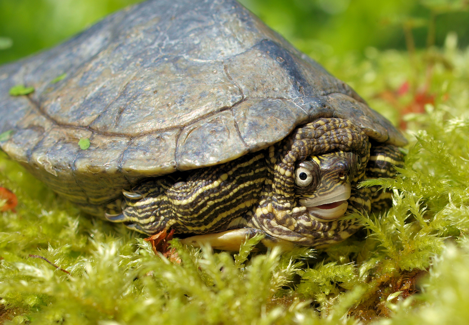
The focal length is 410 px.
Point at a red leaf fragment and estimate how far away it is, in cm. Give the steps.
Pixel: (163, 245)
Opposite edges: (154, 234), (179, 263)
Size in the image = sqrt((179 - 154)^2 + (263 - 234)^2) = 38 px
True size: about 1.1 cm
Distance from the camera = focal length * true size / size in the image = 410 * 1.1 / 38 = 11.9 cm
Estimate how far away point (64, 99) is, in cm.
13.9
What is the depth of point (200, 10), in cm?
13.7
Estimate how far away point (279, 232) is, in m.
0.113
